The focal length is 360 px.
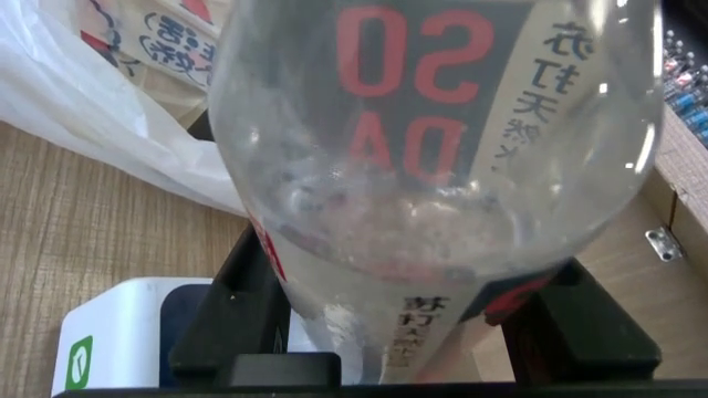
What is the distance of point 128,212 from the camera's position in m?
0.197

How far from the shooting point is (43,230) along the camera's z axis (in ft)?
0.535

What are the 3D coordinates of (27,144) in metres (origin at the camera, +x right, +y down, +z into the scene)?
(-0.159, -0.025, 0.174)

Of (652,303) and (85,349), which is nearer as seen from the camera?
(85,349)

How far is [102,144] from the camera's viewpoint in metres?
0.166

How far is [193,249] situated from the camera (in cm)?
21.7

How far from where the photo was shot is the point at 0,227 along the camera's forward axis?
0.152 metres

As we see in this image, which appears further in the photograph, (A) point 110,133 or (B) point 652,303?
(B) point 652,303

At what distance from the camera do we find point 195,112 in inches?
10.78

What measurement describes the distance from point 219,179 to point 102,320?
7.8 centimetres

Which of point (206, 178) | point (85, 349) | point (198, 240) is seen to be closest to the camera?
point (85, 349)

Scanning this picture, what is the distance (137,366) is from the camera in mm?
116

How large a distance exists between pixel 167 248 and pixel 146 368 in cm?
9.9

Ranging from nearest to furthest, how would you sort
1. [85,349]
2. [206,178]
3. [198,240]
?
[85,349], [206,178], [198,240]

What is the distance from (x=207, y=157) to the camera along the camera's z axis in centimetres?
18.1

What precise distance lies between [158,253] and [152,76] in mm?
135

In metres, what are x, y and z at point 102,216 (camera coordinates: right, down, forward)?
(-0.130, 0.010, 0.185)

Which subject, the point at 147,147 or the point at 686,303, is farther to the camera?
the point at 686,303

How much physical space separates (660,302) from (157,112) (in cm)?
33.8

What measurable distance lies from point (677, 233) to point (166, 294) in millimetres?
313

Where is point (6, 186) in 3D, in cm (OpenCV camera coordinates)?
(-15.6, -0.5, 16.0)

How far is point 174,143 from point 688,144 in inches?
12.12

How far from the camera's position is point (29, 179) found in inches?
6.62
